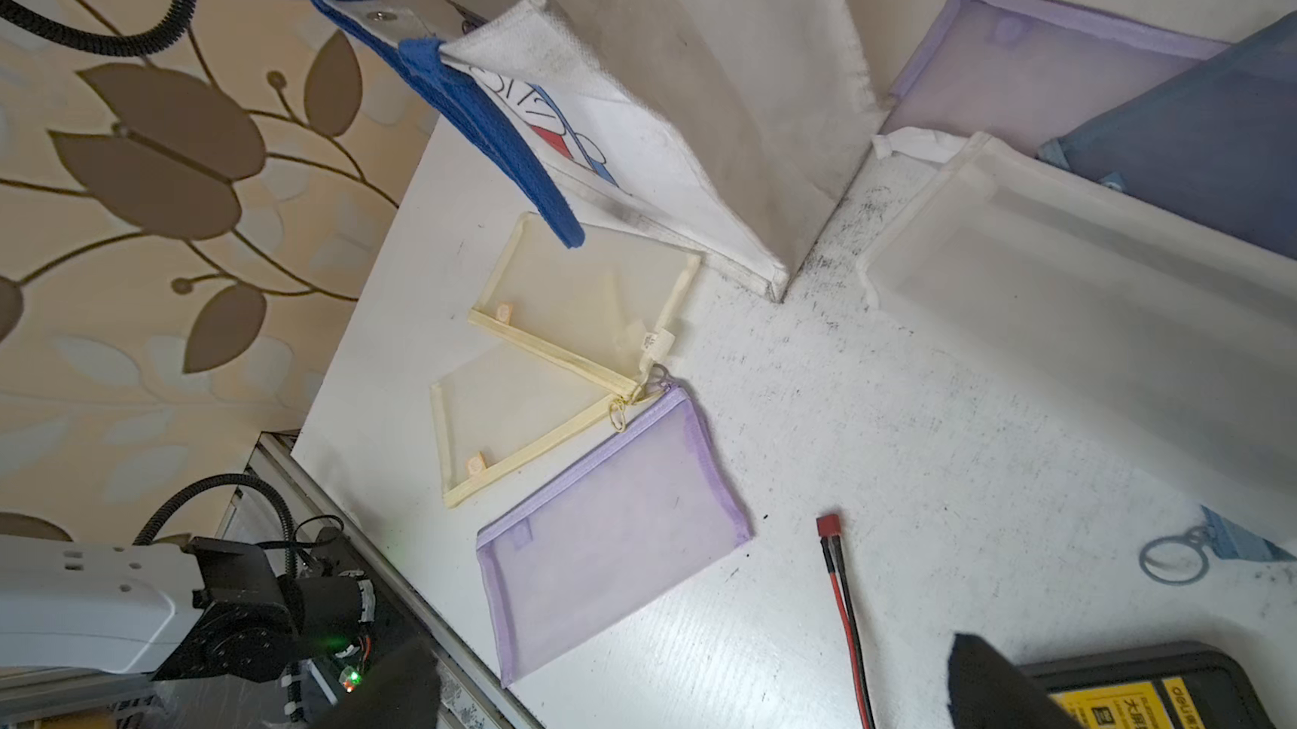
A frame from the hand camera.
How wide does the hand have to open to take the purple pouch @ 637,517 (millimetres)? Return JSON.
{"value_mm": 118}
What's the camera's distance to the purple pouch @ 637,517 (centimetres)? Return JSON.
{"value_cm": 37.2}
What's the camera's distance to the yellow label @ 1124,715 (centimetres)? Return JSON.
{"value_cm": 21.7}
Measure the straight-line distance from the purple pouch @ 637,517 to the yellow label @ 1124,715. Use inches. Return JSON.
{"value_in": 10.8}
